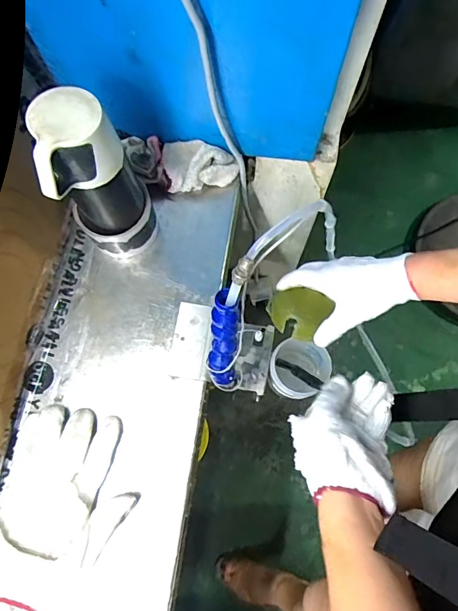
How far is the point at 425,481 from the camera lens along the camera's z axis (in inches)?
20.27

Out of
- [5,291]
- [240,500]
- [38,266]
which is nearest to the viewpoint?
[5,291]

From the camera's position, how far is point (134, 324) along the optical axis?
486 mm

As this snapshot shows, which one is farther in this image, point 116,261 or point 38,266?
point 116,261

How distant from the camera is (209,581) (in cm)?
101.0

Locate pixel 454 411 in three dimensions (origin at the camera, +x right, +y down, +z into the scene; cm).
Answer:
(22.8, 10.7, 42.8)

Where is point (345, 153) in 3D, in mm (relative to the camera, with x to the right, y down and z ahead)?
(365, -475, 1327)

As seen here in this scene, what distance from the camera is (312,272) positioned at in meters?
0.479

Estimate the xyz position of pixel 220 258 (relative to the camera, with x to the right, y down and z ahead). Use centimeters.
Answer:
(-1.0, -5.6, 51.0)

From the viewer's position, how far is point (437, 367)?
1106mm

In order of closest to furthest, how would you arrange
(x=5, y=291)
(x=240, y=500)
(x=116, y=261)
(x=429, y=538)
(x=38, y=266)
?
(x=429, y=538), (x=5, y=291), (x=38, y=266), (x=116, y=261), (x=240, y=500)

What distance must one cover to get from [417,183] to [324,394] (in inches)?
45.64

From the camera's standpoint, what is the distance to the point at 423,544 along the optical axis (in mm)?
290

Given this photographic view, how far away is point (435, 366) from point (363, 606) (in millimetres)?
948

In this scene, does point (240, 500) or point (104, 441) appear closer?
point (104, 441)

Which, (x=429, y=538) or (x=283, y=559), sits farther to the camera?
(x=283, y=559)

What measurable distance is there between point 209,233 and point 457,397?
12.84 inches

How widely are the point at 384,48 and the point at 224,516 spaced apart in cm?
128.6

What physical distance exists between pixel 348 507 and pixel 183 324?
0.822ft

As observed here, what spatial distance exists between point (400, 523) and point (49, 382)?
368 mm

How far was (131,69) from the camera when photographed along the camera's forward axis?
0.409 metres

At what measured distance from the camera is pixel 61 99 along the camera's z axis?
1.082 ft

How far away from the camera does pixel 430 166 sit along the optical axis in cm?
133.2
